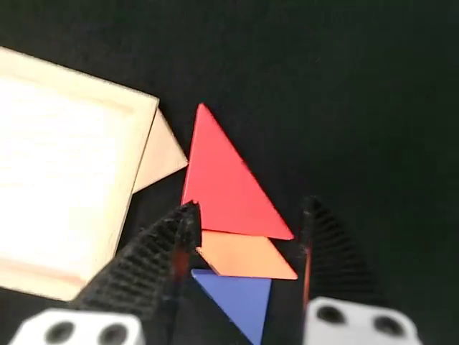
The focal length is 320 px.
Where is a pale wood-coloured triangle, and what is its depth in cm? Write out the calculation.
Position in the image: (161, 154)
Endpoints: (144, 150), (187, 163)
Size in the image = sqrt((187 - 144)**2 + (163 - 150)**2) = 45 px
True size ~ 2.5 cm
Distance from the camera = focal length * true size / size in the image = 320 * 2.5 / 45 = 17.8 cm
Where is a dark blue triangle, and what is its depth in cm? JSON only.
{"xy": [237, 297], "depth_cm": 19.8}
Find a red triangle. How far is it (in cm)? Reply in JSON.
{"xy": [226, 187], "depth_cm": 19.0}
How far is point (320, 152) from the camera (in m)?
0.197
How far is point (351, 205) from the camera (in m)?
0.204
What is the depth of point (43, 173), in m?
0.175
